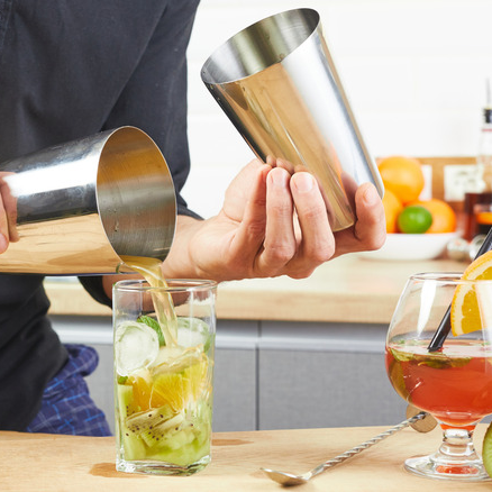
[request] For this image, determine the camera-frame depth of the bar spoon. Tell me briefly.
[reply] The bar spoon sits about 94.0 cm away.
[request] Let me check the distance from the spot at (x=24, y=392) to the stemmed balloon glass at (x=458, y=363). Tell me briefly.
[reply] It comes to 49.6 cm.
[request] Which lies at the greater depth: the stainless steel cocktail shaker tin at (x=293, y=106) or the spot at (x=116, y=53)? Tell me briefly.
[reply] The spot at (x=116, y=53) is further.
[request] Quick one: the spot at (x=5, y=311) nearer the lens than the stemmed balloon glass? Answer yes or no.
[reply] no
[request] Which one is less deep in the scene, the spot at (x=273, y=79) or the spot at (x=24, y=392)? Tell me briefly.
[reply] That would be the spot at (x=273, y=79).
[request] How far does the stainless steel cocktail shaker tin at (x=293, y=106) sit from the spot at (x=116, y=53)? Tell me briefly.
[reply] 39.0 cm or so.
